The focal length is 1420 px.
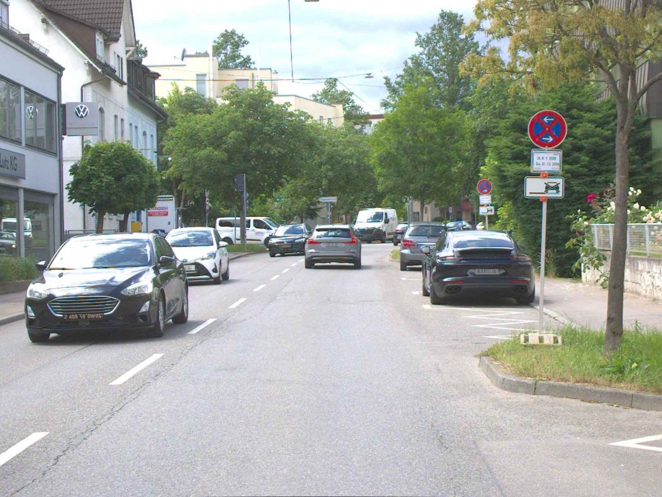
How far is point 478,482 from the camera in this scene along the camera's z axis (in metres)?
8.27

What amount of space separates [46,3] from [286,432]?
167 feet

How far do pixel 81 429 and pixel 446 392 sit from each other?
11.9ft

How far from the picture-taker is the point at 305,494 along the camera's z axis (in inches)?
309

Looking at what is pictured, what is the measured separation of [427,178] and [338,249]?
11904 millimetres

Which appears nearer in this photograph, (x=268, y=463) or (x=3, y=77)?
(x=268, y=463)

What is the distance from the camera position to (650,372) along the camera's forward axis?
39.7 feet

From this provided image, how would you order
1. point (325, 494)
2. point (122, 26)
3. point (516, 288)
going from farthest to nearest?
point (122, 26), point (516, 288), point (325, 494)

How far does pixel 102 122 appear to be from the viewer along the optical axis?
168ft

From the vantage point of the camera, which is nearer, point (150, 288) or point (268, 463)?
point (268, 463)

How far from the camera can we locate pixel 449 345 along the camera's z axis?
57.4 feet

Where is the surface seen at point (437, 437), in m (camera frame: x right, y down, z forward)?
(0.74, 1.30, 9.86)

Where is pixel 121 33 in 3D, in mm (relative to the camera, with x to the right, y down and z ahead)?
(-9125, -9276, 61531)

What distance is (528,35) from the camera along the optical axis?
484 inches

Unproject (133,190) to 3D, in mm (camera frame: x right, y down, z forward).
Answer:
(-6220, -1809, 44519)

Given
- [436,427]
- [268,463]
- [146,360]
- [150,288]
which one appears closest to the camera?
[268,463]

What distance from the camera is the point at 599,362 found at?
1264 centimetres

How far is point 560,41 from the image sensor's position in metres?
12.4

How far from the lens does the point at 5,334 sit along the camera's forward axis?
1985 centimetres

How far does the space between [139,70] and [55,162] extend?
19317mm

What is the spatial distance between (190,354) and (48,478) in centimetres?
763

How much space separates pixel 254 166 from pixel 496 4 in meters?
66.2

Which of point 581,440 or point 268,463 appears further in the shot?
point 581,440
